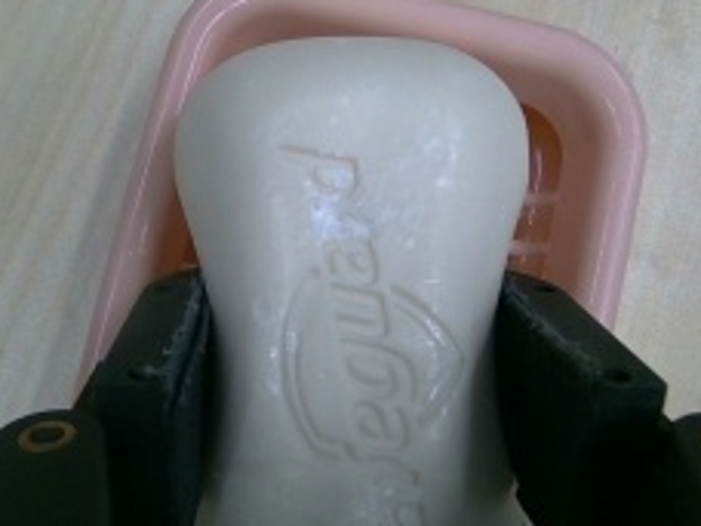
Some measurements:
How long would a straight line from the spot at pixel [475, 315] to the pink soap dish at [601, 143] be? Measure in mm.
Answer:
54 mm
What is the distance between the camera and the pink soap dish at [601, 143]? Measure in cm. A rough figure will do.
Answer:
12 cm
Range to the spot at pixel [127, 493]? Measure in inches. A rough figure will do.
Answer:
3 in
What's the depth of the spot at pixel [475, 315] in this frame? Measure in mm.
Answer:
83 mm
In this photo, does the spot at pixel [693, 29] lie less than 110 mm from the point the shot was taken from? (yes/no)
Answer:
no
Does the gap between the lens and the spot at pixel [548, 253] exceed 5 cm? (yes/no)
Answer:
yes
